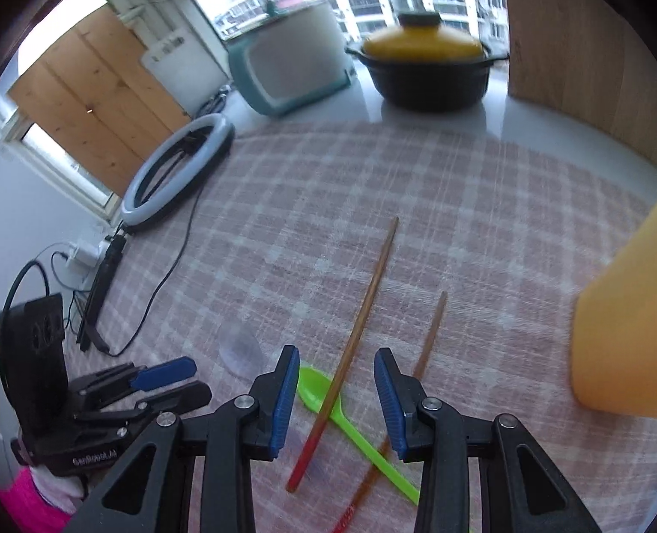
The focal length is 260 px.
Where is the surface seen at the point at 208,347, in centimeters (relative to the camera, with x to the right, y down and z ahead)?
(-11.0, 7.3, 21.5)

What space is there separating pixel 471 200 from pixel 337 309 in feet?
0.470

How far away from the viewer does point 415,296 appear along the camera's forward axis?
0.177 meters

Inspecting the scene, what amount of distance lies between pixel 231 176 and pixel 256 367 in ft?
0.807

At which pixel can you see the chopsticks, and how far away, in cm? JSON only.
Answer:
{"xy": [356, 333], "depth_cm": 17.5}

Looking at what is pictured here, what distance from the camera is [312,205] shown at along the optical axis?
0.798 feet

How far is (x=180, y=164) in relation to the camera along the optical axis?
388mm

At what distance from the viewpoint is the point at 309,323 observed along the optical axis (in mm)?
194

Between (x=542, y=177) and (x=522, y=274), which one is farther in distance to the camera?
(x=542, y=177)

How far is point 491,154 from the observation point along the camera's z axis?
20.7cm

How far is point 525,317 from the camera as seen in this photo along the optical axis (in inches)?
5.61

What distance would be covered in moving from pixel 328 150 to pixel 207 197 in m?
0.168

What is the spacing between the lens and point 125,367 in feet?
0.541

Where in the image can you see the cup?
(625, 311)

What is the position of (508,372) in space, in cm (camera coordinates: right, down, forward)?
(11.8, 6.7, 13.2)

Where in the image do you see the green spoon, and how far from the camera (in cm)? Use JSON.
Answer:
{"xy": [350, 430], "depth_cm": 14.5}

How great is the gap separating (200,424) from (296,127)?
34.8 centimetres

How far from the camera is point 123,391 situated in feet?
0.480

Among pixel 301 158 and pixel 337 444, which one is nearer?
pixel 337 444

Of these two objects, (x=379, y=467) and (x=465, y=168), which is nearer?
(x=379, y=467)
